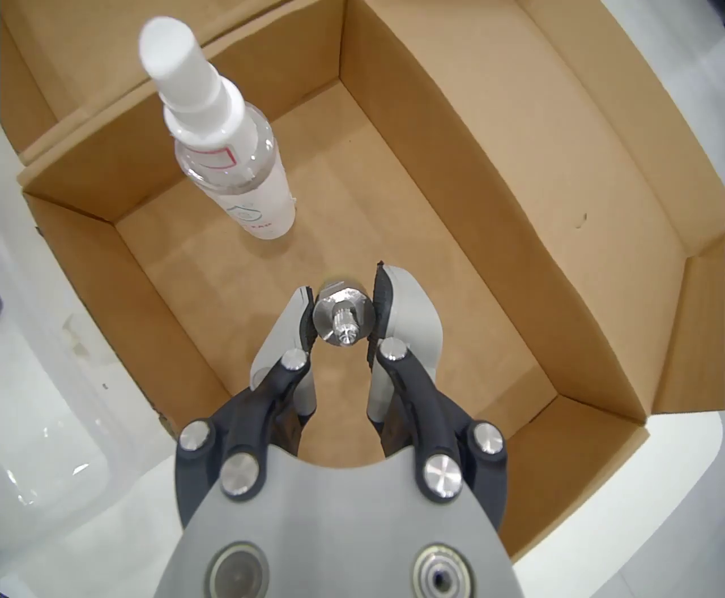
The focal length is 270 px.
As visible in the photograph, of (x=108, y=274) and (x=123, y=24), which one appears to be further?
(x=123, y=24)

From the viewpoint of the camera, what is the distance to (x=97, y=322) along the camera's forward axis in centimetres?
12.6

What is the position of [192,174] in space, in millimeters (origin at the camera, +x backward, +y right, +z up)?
(-102, -61, 44)

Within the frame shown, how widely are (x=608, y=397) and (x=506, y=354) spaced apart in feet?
0.219

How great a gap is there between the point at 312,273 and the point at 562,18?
1.055 ft

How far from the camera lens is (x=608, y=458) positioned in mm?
144

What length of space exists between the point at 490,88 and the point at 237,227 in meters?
0.191

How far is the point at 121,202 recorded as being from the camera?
0.179 metres

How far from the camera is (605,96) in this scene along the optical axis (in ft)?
0.719

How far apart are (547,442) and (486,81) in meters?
0.245

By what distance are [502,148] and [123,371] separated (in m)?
0.287

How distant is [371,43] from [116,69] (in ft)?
0.643

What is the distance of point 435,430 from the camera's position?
0.215 ft

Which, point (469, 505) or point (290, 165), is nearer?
point (469, 505)

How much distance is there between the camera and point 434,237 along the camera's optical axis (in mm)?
205

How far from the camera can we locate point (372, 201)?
0.663 feet

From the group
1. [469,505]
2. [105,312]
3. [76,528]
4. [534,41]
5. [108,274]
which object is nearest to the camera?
[469,505]

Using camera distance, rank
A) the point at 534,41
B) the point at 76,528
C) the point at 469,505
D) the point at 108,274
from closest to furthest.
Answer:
1. the point at 469,505
2. the point at 108,274
3. the point at 76,528
4. the point at 534,41

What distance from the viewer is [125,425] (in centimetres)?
18.6

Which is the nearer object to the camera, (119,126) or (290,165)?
(119,126)

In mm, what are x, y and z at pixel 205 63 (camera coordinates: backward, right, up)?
(-69, -39, 61)

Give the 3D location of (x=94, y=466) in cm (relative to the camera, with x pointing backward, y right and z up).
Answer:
(-18.3, -18.8, -13.0)

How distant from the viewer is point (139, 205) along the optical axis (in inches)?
7.50
